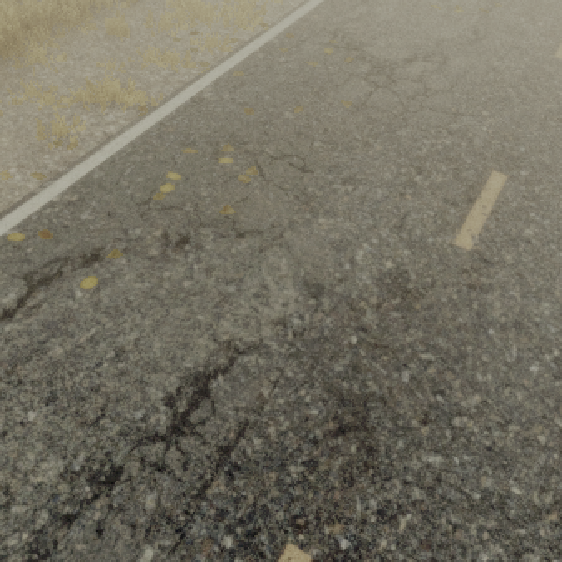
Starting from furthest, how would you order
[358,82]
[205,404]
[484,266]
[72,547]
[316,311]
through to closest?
1. [358,82]
2. [484,266]
3. [316,311]
4. [205,404]
5. [72,547]

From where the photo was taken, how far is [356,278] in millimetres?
4962

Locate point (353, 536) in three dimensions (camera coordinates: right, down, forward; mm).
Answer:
(471, 1660, 3267)

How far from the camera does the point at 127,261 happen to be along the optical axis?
15.3 feet

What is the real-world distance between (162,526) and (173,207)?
124 inches

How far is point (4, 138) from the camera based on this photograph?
591cm

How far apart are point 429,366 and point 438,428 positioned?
0.57m

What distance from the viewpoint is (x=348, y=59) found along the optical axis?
7949 millimetres

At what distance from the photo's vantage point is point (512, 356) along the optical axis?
4650mm

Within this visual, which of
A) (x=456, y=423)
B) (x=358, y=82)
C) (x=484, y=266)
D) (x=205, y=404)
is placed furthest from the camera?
(x=358, y=82)

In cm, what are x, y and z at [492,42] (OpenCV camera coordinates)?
(305, -337, 899)

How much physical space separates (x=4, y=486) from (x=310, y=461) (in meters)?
2.04

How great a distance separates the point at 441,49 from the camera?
857cm

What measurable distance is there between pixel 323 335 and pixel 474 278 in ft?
5.63

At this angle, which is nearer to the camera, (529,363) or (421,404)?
(421,404)

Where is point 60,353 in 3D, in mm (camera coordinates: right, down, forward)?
(-1677, 554, 3871)

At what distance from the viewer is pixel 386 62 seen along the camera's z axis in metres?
8.05

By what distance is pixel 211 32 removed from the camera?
27.5 ft

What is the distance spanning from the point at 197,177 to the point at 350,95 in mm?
2623

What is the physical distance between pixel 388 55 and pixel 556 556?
678cm

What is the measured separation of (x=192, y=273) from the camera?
4680 millimetres

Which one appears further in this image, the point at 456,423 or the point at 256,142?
the point at 256,142

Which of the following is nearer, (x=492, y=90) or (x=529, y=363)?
(x=529, y=363)
